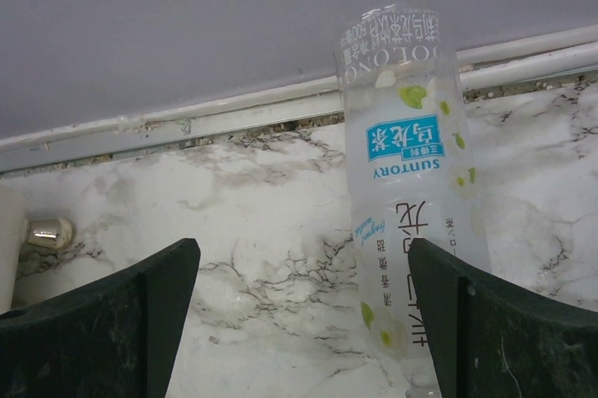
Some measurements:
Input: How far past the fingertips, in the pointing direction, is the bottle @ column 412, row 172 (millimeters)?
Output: 28mm.
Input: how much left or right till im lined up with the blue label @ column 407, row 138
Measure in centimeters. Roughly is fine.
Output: Right by 5cm.
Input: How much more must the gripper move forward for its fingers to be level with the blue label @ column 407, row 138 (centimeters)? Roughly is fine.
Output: 4cm.
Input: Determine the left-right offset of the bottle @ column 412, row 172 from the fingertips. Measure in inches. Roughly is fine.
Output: Right by 2in.
